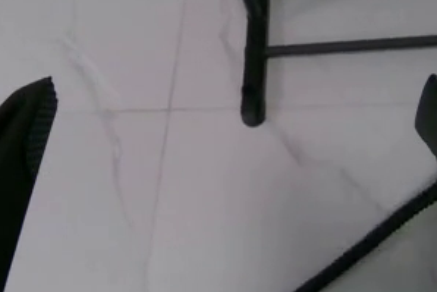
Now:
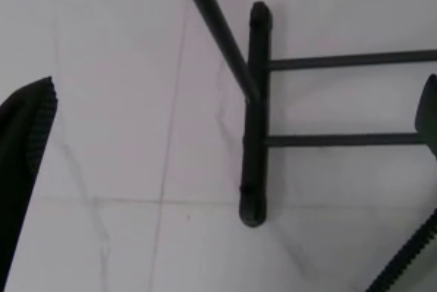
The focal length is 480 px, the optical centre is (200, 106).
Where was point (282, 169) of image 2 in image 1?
[280, 76]
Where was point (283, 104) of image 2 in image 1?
[282, 21]
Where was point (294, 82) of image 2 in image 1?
[291, 2]
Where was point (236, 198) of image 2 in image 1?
[238, 101]
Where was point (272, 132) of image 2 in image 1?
[271, 44]
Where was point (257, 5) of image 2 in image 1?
out of view
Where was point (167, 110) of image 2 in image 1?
[175, 32]
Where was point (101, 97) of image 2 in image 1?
[114, 24]
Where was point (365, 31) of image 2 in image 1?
out of view
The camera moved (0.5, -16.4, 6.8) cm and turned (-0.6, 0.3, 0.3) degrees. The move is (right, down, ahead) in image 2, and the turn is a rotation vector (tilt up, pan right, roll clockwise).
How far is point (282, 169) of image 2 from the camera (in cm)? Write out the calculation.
In image 1: (280, 76)
Lens distortion: small
Without the rotation = (280, 76) rotated by (0.6, -0.3, -0.3) degrees = (277, 71)
Disparity in y = 71 - 169 = -98 px
Pixels from centre = 71 - 106 = -35 px
Depth = (focal length * move down - pixels from centre * move ahead) / disparity = (480 * (-16.4) - (-35) * 6.8) / (-98) = (-7872 - (-238)) / (-98) = -7634 / (-98) = 77.9 cm
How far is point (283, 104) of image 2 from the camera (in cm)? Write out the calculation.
In image 1: (282, 21)
Lens distortion: small
Without the rotation = (282, 21) rotated by (0.6, -0.3, -0.3) degrees = (279, 15)
Disparity in y = 15 - 104 = -89 px
Pixels from centre = 15 - 106 = -91 px
Depth = (focal length * move down - pixels from centre * move ahead) / disparity = (480 * (-16.4) - (-91) * 6.8) / (-89) = (-7872 - (-618.8)) / (-89) = -7253.2 / (-89) = 81.5 cm
